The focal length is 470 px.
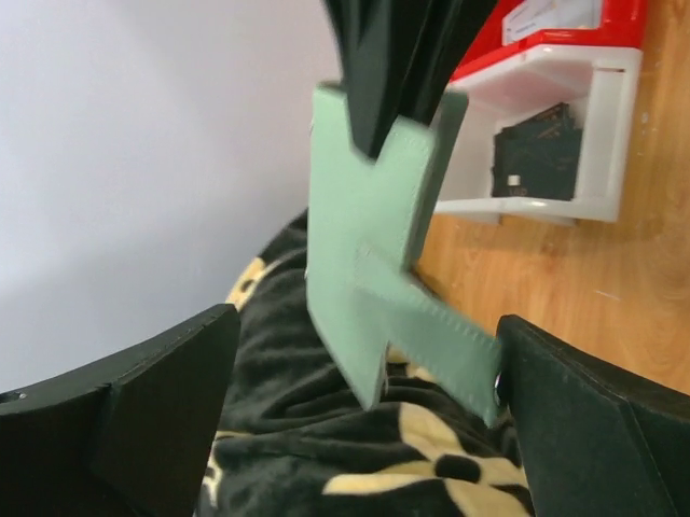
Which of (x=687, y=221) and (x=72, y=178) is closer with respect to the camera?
(x=687, y=221)

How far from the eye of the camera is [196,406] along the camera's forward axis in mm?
124

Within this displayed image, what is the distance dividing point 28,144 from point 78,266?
0.560ft

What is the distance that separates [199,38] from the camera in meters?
0.681

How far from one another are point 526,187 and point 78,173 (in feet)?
1.908

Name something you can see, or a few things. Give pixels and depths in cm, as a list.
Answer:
- black card (536, 152): 38.5 cm
- holder (372, 248): 16.3 cm
- white tray (604, 141): 31.3 cm

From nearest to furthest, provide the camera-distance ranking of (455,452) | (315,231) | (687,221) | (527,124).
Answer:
(315,231)
(687,221)
(455,452)
(527,124)

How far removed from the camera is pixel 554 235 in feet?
1.274

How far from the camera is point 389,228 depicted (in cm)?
15.3

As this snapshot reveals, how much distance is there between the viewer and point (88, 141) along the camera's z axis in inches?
25.48

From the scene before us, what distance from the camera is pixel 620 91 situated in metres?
0.311

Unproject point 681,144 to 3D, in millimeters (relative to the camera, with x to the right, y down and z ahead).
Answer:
(225, -76, 300)

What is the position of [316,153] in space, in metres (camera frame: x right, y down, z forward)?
(-0.011, -0.043, 0.190)

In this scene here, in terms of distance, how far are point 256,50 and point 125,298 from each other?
41.8cm

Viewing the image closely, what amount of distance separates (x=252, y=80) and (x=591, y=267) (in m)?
0.564

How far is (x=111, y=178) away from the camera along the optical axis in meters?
0.661

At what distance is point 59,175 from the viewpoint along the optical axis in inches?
25.18

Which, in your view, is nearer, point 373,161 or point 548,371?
point 548,371
